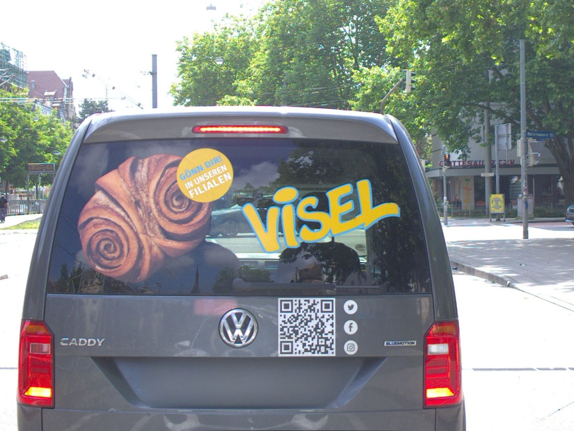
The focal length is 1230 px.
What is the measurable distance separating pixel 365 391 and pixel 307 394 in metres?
0.20

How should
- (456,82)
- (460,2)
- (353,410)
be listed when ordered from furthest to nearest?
1. (456,82)
2. (460,2)
3. (353,410)

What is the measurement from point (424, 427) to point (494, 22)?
3532 centimetres

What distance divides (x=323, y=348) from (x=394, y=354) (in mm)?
244

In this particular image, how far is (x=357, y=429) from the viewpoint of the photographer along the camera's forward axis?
168 inches

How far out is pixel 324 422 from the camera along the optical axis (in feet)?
13.8

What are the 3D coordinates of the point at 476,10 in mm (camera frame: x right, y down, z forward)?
(5567, -5995, 36128)

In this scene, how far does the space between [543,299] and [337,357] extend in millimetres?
13380

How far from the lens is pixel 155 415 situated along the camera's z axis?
4241 mm

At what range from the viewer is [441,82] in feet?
233

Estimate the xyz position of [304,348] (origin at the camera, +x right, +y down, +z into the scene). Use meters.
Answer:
(0.06, 0.45, 4.20)

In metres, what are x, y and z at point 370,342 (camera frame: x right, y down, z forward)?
(0.29, 0.43, 4.20)

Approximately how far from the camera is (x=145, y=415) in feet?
13.8

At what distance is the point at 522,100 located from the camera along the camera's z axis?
69.9 metres

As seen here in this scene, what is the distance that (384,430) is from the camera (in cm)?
418

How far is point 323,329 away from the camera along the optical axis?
13.8 feet

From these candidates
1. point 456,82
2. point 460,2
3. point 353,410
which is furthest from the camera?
point 456,82

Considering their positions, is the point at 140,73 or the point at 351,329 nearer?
the point at 351,329

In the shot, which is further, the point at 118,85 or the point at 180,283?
the point at 118,85

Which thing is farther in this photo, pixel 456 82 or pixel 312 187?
pixel 456 82

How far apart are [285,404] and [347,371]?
0.24 meters

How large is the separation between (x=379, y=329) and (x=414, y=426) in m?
0.36

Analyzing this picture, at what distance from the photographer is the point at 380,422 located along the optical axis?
422cm
